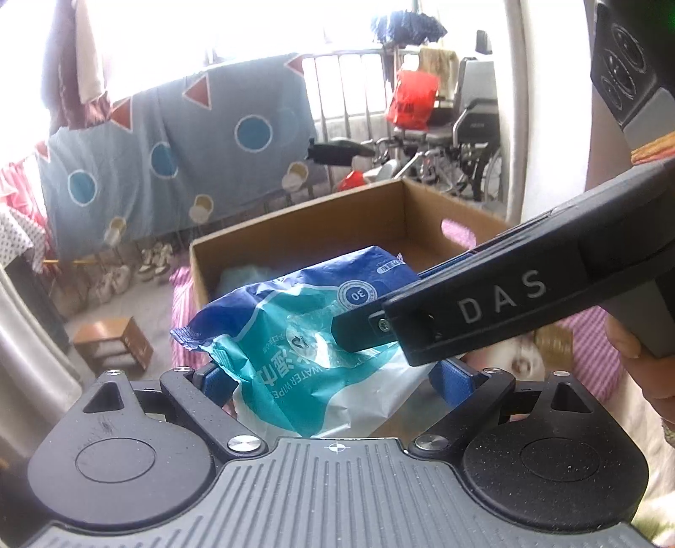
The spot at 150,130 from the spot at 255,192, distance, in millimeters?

708 millimeters or so.

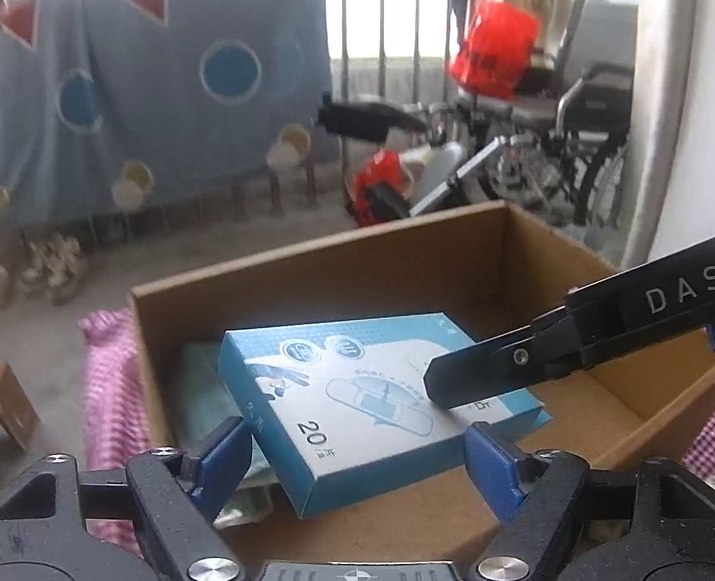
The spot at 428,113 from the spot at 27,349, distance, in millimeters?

1380 millimeters or so.

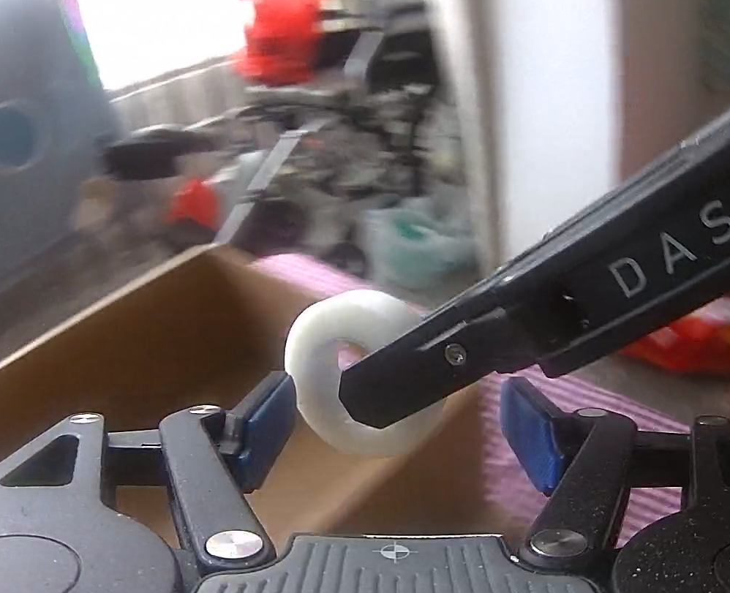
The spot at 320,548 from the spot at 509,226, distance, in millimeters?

1185 millimeters or so.

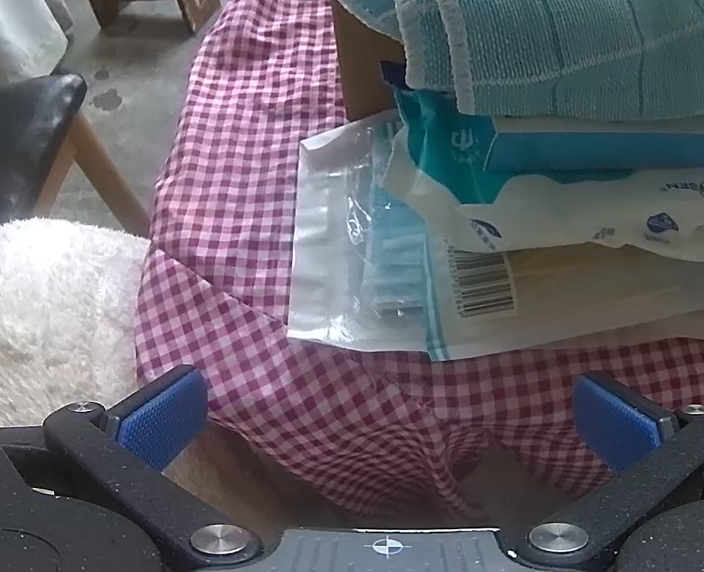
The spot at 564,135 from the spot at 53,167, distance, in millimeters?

353 millimeters or so.

